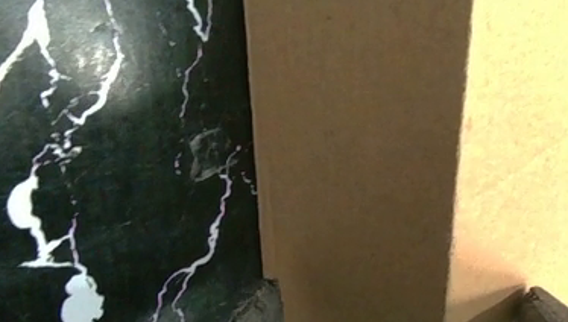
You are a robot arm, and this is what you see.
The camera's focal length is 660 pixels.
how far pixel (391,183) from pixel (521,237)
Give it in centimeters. 3.3
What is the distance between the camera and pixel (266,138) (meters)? 0.146
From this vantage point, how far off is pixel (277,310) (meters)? 0.140
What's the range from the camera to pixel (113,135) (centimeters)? 13.7
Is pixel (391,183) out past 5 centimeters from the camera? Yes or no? yes
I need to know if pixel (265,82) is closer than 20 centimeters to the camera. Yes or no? yes
